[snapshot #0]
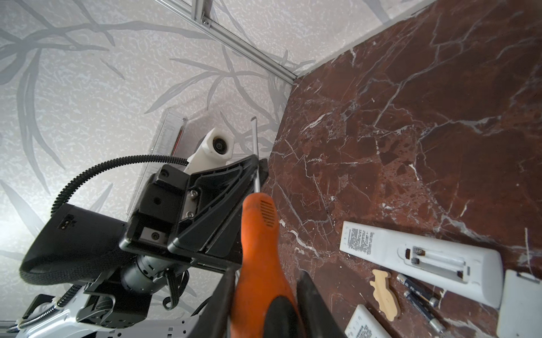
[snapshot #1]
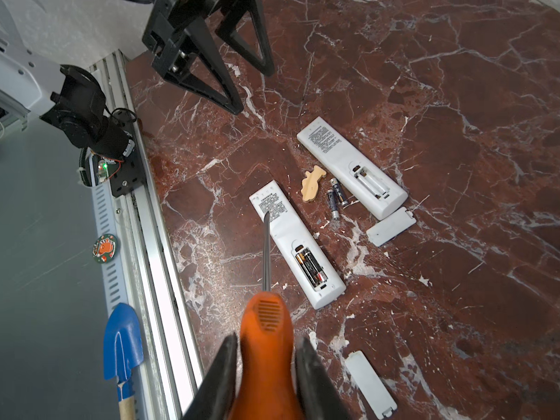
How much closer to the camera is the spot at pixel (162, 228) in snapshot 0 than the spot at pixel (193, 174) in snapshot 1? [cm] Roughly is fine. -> 27
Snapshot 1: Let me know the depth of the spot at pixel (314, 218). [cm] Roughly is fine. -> 36
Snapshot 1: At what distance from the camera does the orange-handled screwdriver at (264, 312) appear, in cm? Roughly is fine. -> 10
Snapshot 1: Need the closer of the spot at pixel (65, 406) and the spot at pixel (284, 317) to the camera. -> spot at pixel (284, 317)
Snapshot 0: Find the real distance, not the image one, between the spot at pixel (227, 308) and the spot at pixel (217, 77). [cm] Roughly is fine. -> 75
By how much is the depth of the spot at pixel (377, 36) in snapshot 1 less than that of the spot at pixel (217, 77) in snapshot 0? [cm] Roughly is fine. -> 25
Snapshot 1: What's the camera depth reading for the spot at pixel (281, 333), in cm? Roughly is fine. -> 9
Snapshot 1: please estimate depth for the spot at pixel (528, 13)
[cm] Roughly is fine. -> 41
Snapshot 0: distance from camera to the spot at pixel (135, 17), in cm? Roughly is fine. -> 59
